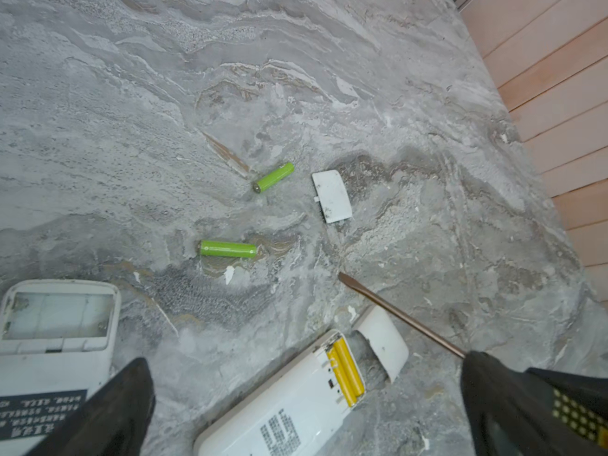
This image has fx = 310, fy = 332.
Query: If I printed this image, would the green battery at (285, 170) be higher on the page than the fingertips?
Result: Yes.
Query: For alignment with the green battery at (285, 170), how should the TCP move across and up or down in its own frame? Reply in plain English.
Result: The in-plane displacement from the gripper axis to the green battery at (285, 170) amounts to 15 mm to the left and 22 mm down.
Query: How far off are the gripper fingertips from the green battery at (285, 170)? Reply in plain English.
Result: The green battery at (285, 170) lies roughly 203 mm from the fingertips.
